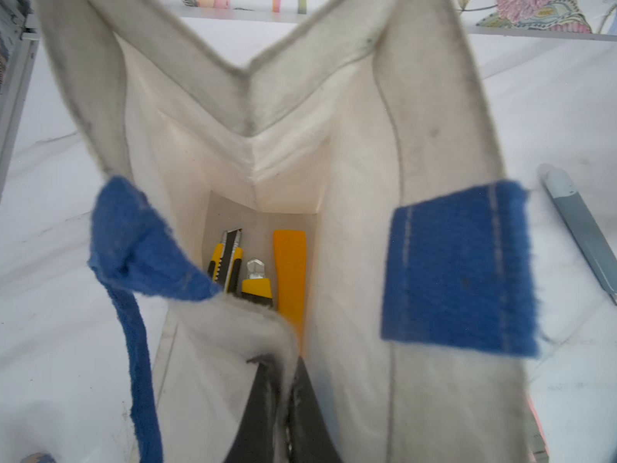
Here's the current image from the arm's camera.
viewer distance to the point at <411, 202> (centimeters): 8.9
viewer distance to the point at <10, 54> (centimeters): 32.1
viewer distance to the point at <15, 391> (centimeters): 21.6
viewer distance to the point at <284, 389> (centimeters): 8.2
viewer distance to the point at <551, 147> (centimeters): 37.2
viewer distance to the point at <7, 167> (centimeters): 25.3
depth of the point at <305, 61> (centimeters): 8.9
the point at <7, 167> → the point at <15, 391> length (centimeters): 21.7
